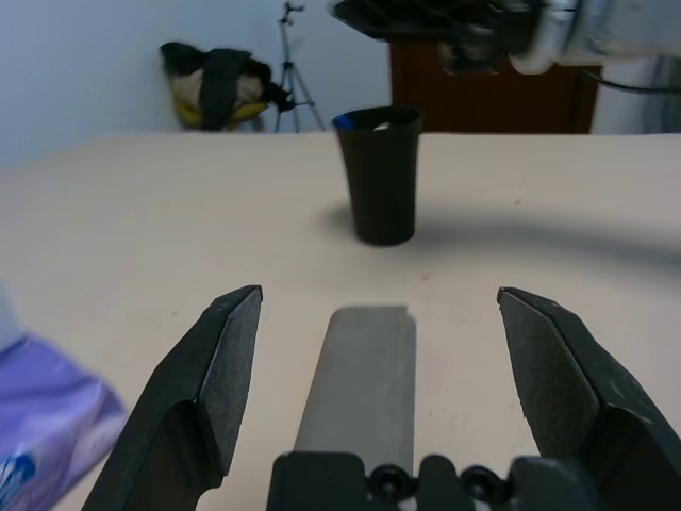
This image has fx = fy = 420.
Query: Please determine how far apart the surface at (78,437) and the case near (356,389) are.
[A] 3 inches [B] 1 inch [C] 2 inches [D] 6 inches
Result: [D] 6 inches
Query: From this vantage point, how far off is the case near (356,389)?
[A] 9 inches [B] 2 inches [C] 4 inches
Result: [A] 9 inches
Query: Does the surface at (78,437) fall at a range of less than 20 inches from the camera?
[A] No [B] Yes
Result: [B] Yes
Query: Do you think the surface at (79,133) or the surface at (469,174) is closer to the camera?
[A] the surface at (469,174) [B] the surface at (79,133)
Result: [A] the surface at (469,174)
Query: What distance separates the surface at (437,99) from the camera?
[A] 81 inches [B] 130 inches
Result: [A] 81 inches
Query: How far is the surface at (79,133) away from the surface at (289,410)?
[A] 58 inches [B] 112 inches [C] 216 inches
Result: [A] 58 inches
